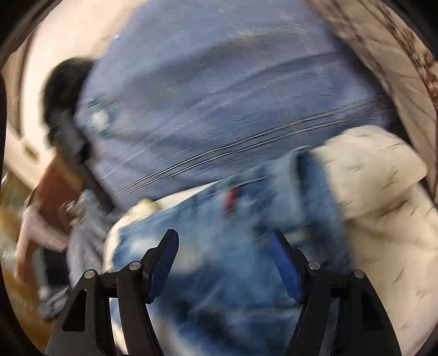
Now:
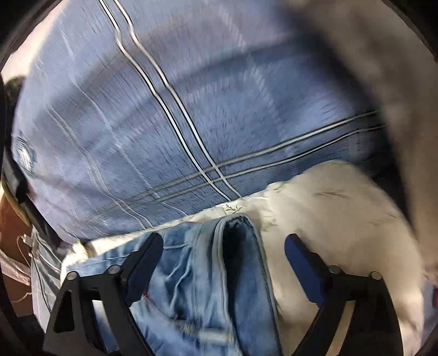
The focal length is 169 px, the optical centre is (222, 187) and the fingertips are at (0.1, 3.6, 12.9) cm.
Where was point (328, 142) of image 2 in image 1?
[364, 112]
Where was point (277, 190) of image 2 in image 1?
[333, 141]
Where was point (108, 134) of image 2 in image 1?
[217, 94]
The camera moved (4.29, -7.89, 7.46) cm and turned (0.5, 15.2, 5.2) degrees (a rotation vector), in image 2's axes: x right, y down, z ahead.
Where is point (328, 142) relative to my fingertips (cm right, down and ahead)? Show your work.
Match in image 1: (364, 112)
Lens distortion: too large to triangulate
Depth: about 13.2 cm
Right of the camera: about 10.0 cm
Down from the camera: about -4.3 cm
From the fingertips = (right, down, depth) - fingertips = (10.0, -4.3, 13.2) - (0.1, 3.6, 12.9) = (9.9, -7.9, 0.3) cm
Between the fingers? no
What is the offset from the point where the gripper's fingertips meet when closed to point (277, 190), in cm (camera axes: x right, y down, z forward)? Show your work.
Match in image 1: (333, 141)
Lens distortion: too large to triangulate
Depth: about 15.9 cm
Right of the camera: about 5.4 cm
Down from the camera: about 0.3 cm
From the fingertips = (right, down, depth) - fingertips = (5.4, 0.3, 15.9) - (0.1, 3.6, 12.9) = (5.3, -3.3, 3.0) cm
Between the fingers? no
